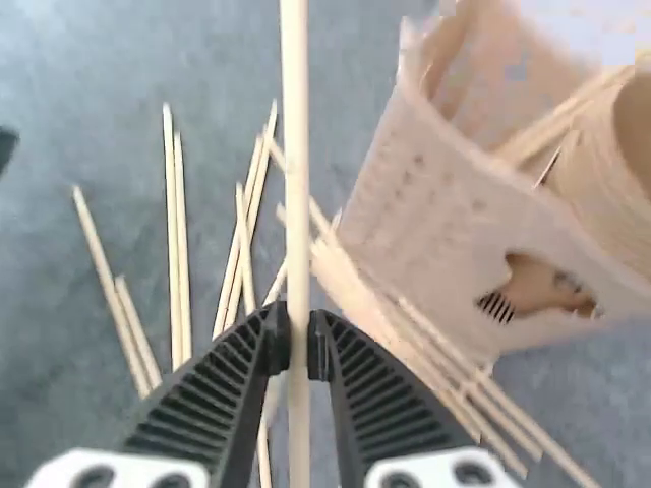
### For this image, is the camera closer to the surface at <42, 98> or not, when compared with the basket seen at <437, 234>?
no

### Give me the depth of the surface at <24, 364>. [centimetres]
roughly 25.5 cm

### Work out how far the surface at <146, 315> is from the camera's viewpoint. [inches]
roughly 10.8 in

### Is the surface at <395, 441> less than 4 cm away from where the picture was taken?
no

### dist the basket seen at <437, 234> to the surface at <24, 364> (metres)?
roughly 0.237 m

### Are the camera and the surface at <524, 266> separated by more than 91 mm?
yes

